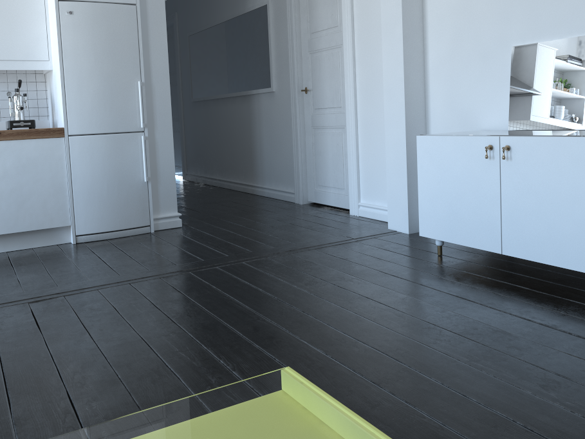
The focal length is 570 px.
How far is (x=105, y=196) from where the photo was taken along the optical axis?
170 inches

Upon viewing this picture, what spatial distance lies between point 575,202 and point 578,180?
0.10 metres

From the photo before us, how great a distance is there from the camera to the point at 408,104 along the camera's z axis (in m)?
3.96

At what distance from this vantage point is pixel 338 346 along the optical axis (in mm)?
2229

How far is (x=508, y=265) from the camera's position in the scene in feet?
10.6

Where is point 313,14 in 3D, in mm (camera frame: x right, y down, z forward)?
(201, -1923, 5166)

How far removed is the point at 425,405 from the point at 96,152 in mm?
3275

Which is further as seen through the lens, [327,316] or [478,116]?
[478,116]

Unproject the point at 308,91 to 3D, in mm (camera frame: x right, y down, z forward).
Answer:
(157, -1246, 5418)

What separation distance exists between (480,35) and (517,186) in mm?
1239

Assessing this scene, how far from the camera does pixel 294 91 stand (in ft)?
18.0

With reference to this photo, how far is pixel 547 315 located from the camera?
2.45m

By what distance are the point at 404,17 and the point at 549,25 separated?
1.02 m

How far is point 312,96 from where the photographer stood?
17.7 feet

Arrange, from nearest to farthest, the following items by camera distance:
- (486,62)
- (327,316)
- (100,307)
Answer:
1. (327,316)
2. (100,307)
3. (486,62)

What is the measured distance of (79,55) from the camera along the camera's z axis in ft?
13.4

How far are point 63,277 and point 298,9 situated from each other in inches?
134

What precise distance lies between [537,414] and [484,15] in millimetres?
2618

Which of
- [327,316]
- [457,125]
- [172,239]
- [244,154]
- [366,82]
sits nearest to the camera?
[327,316]

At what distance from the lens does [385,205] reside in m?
4.60

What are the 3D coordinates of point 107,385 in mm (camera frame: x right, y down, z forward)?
(-628, 559, 1985)

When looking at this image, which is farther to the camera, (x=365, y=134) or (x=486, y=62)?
(x=365, y=134)

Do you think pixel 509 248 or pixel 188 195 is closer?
pixel 509 248
